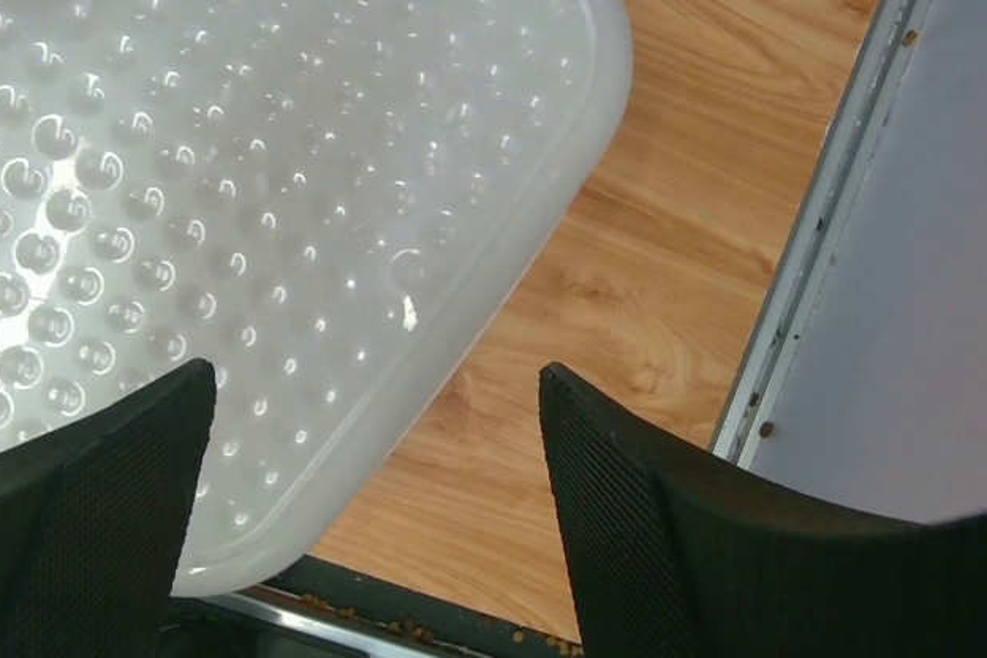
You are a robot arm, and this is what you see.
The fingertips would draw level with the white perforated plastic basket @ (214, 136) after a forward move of 11.4 centimetres.
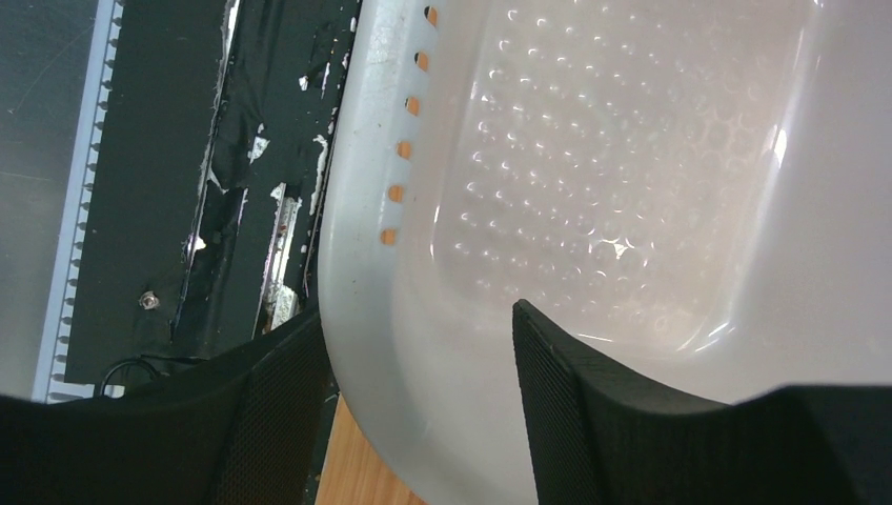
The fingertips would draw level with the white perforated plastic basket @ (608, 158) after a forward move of 14.2 centimetres.
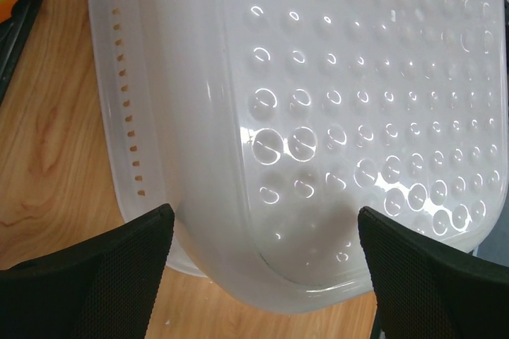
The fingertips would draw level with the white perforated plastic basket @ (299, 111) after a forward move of 2.9 centimetres.
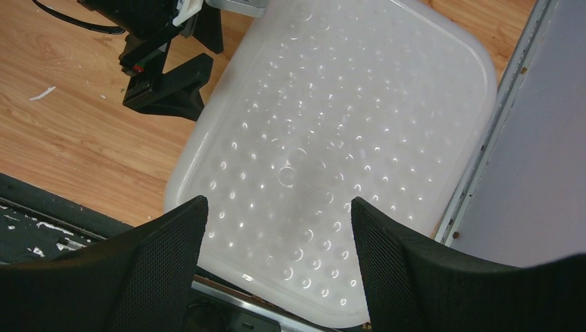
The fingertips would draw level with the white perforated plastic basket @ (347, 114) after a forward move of 11.1 centimetres.
